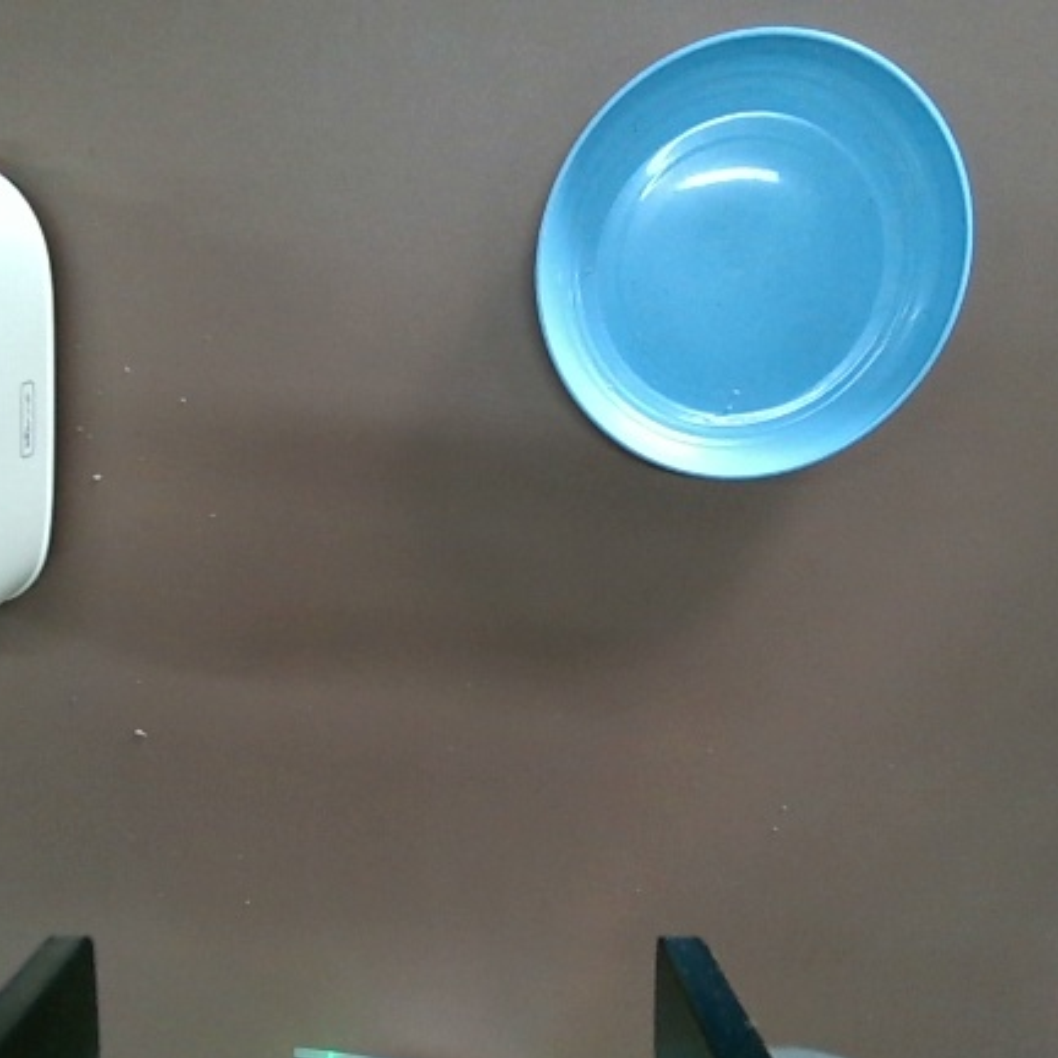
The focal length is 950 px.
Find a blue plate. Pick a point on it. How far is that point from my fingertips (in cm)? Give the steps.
Where the fingertips would meet: at (379, 956), depth ≈ 16.4 cm
Blue plate: at (760, 221), depth ≈ 44.9 cm
Ahead = object depth - fingertip depth = 44.9 - 16.4 = 28.5 cm
Right of the fingertips ≈ 16.3 cm
Down from the fingertips ≈ -24.1 cm
Total distance = sqrt(ahead^2 + right^2 + down^2) = sqrt(28.5^2 + 16.3^2 + (-24.1)^2) = 40.7 cm
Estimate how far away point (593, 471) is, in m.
0.502
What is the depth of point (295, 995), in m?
0.644
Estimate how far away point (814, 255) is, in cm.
45.2
